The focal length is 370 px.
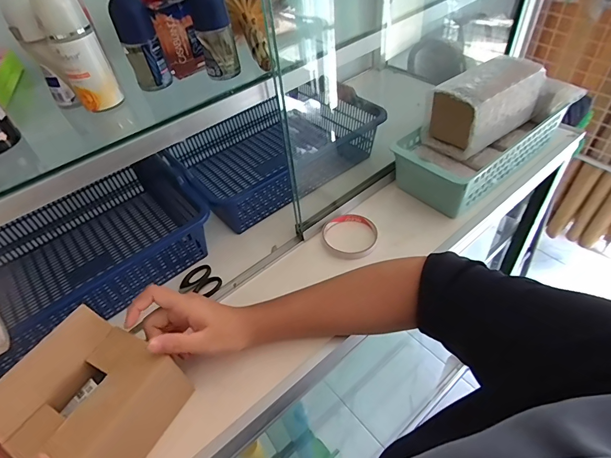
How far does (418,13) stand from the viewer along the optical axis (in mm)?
1445

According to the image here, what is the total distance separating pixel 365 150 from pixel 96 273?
0.50m

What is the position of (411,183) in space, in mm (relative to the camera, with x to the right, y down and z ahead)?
(167, -72, 588)

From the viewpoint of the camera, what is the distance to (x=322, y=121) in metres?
0.78

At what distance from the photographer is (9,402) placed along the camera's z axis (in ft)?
1.18

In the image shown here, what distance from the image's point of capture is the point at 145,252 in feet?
1.90

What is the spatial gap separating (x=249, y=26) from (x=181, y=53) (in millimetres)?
93

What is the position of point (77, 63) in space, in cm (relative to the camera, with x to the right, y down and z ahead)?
(-20.9, -15.2, 34.3)

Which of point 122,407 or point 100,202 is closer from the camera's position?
point 122,407

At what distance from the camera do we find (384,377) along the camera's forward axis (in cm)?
130.5

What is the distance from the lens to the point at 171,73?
410 mm

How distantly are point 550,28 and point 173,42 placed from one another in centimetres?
173.5

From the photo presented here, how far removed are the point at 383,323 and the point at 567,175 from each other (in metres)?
1.74

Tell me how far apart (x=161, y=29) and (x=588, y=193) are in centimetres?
196.1

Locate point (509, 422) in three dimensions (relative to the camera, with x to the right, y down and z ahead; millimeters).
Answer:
(129, 122, 237)

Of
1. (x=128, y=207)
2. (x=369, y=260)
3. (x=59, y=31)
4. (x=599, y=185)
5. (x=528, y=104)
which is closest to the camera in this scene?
(x=59, y=31)

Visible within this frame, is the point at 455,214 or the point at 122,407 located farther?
the point at 455,214

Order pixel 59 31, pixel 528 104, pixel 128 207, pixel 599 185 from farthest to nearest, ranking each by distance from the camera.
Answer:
pixel 599 185
pixel 128 207
pixel 528 104
pixel 59 31

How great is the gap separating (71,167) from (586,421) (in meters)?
0.51

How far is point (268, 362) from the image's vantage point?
0.46m

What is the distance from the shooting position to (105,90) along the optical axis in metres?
0.37

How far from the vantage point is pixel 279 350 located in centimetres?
46.2

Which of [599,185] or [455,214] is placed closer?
[455,214]
